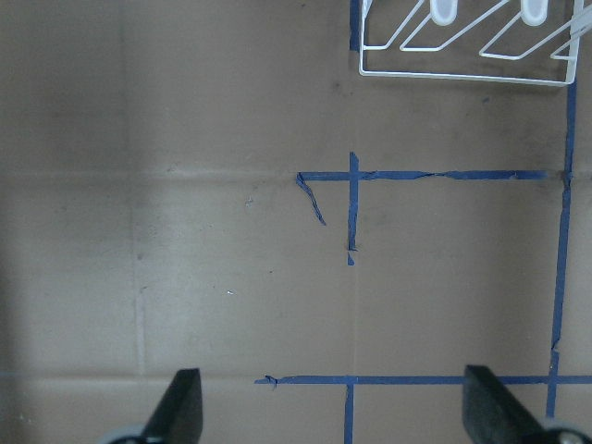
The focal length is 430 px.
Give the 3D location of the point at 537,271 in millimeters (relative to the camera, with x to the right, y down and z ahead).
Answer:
(273, 56, 488)

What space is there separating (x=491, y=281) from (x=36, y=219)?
52.2 cm

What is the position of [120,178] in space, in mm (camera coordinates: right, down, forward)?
(-198, -48, 482)

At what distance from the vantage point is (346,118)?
18.57 inches

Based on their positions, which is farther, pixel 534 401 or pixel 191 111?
pixel 534 401

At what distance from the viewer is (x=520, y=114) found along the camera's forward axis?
1.538 ft

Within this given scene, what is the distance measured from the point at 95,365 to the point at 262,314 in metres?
0.21

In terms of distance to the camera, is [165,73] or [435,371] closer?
[165,73]

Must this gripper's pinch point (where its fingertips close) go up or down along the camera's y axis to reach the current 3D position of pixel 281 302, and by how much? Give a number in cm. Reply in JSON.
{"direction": "down", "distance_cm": 3.6}

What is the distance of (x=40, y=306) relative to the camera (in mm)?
500

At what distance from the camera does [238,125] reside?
0.47 meters

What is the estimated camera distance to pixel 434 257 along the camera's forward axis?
1.599 feet

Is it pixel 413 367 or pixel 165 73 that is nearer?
pixel 165 73

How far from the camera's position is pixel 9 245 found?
0.49 m

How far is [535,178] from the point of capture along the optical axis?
0.48 m

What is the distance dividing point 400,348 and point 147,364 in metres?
0.30

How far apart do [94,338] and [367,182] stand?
36.4cm

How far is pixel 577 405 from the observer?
504mm

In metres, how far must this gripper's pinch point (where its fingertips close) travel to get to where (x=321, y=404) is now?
0.38

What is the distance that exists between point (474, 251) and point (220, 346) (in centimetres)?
31.1

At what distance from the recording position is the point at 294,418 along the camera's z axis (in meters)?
0.51

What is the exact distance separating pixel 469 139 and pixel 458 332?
220mm

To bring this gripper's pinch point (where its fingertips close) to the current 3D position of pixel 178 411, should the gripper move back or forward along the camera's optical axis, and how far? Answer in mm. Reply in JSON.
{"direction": "back", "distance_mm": 41}

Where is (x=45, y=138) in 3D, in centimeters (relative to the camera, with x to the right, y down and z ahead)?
(-28.1, -9.3, 47.8)

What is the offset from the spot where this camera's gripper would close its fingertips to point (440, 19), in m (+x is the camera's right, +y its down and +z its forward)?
(0.090, -0.201, 0.145)
